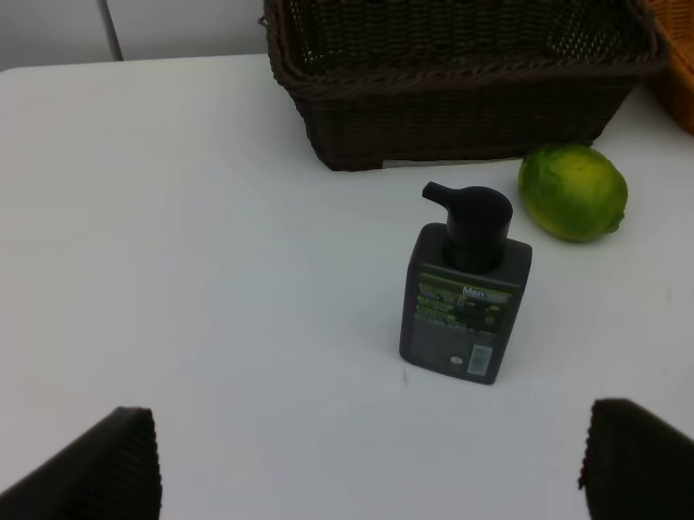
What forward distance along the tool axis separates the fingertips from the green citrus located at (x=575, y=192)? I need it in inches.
Looks like 13.4 inches.
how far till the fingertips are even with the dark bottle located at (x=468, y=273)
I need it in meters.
0.214 meters or so.
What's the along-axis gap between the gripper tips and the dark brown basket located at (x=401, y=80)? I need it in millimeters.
That'd be 368 millimeters.
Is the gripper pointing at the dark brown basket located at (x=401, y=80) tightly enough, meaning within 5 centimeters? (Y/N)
Y.
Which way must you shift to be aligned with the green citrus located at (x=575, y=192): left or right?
My answer: right.
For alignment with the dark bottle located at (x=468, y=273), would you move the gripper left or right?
It's right for the dark bottle located at (x=468, y=273).
